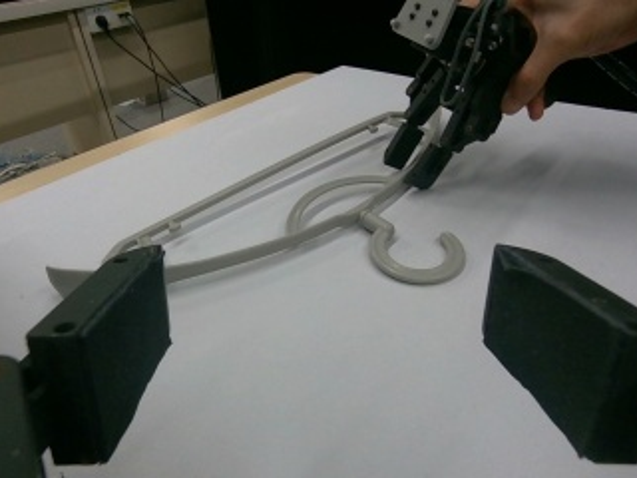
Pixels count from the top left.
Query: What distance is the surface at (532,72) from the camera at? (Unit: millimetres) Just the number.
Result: 318
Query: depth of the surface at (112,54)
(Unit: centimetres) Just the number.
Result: 150.3
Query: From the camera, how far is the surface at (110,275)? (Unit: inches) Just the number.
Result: 3.2
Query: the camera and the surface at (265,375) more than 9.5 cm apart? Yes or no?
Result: yes
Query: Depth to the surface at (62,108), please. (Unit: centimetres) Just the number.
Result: 147.7
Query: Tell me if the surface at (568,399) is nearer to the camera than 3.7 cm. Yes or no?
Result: no
